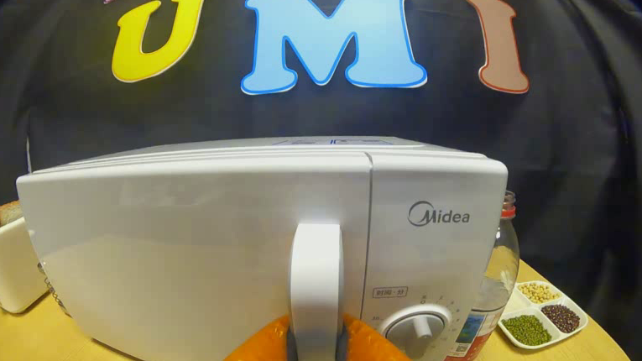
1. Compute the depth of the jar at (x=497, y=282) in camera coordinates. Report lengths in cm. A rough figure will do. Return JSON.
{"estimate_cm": 16}
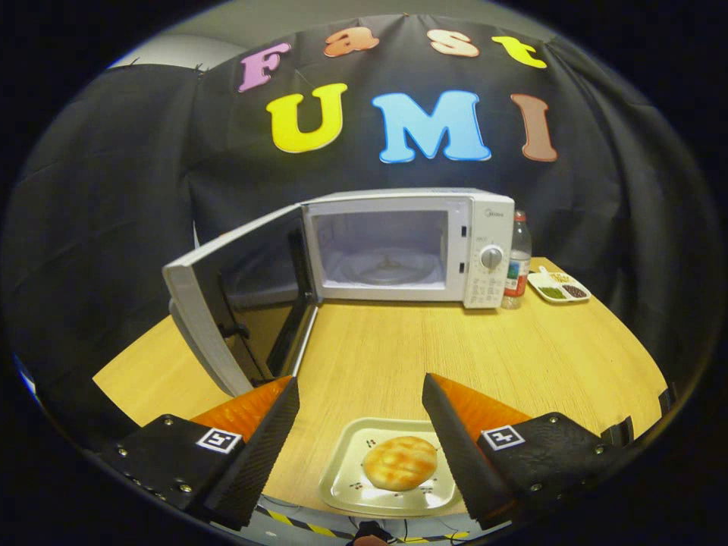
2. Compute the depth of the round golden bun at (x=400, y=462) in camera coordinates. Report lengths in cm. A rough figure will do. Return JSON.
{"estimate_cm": 15}
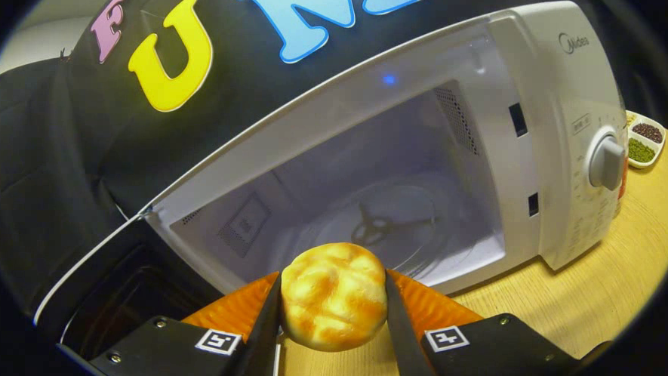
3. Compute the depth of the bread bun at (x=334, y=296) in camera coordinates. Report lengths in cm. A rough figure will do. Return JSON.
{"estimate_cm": 11}
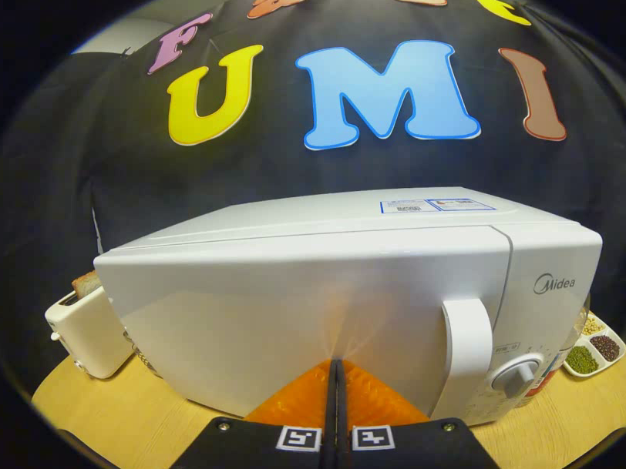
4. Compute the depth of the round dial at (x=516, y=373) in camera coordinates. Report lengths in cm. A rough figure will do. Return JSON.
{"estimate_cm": 10}
